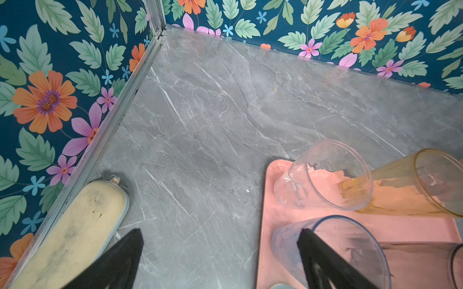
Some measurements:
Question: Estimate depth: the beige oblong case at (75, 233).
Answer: 22.9 centimeters

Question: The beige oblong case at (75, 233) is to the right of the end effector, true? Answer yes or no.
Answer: No

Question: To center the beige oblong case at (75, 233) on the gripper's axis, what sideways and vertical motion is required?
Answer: 21.0 centimeters left, then 11.9 centimeters down

